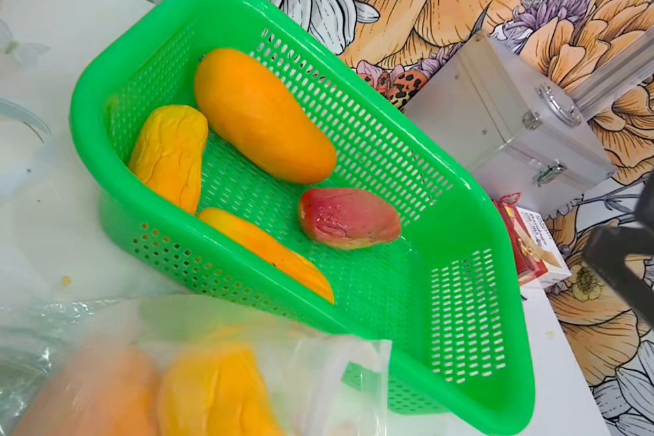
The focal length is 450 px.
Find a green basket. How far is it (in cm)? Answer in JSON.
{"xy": [428, 291], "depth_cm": 48.6}
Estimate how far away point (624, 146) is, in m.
0.700
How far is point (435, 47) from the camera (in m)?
0.606
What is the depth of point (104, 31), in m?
0.404
